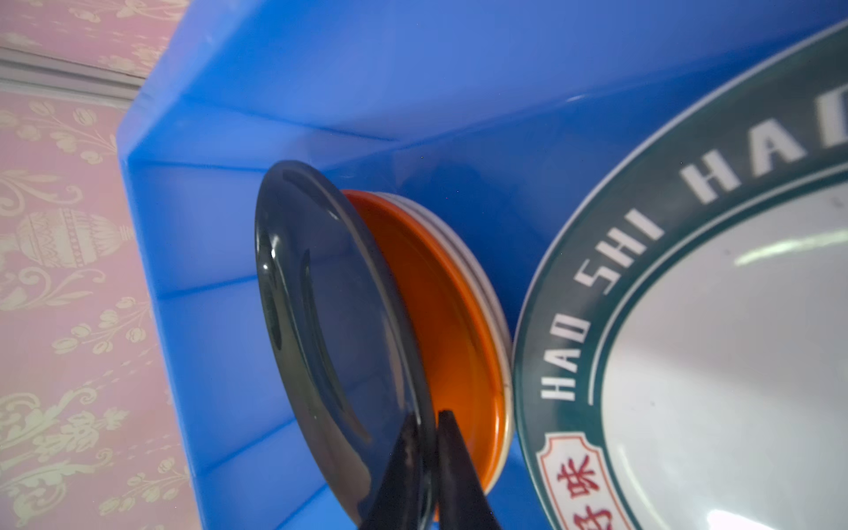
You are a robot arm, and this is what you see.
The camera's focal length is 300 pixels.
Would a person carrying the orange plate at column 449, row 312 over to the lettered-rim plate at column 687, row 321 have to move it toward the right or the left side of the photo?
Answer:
right
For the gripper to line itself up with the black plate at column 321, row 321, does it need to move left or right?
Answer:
left
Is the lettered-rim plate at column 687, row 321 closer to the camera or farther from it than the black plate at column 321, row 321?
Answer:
closer
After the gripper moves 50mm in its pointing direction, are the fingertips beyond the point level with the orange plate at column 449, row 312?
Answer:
yep
